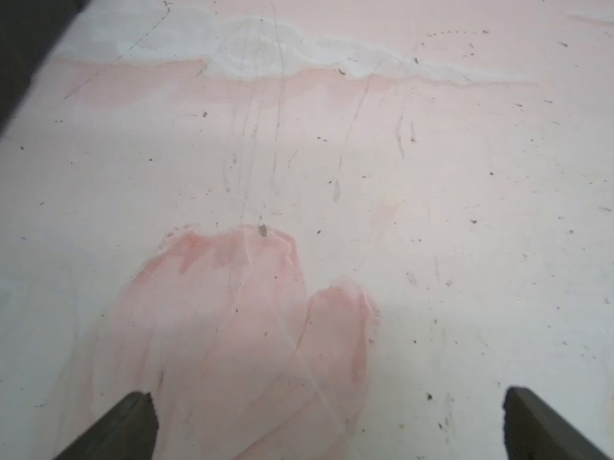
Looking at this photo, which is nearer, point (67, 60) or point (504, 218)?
point (504, 218)

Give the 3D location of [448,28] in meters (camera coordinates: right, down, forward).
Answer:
(0.113, -0.151, 0.276)

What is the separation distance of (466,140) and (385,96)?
5.9 cm

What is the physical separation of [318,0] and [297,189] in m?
0.186

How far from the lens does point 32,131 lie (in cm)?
21.1

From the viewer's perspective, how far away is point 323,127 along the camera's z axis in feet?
0.713

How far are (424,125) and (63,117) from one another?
21.4 centimetres

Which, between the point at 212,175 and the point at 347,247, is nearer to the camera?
the point at 347,247

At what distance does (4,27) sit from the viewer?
0.200 m

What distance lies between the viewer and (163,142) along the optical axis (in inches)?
8.22

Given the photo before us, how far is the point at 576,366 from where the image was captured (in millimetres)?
150

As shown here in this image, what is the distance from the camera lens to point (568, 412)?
0.142m

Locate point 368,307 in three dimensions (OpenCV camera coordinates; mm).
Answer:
(27, 31, 162)

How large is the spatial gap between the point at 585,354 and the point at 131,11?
0.346 m

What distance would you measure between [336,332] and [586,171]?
0.175m

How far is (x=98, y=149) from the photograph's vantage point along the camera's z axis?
0.205 m

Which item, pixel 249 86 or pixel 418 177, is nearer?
pixel 418 177

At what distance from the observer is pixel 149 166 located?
0.657 feet

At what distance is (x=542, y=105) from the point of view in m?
0.233

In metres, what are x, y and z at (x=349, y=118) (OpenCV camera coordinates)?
(0.027, -0.065, 0.222)

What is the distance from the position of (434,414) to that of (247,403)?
0.071 metres

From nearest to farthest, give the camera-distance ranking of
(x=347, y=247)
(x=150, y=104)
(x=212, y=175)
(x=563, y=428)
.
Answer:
(x=563, y=428)
(x=347, y=247)
(x=212, y=175)
(x=150, y=104)

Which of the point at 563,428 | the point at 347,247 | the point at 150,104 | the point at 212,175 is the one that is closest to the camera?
the point at 563,428
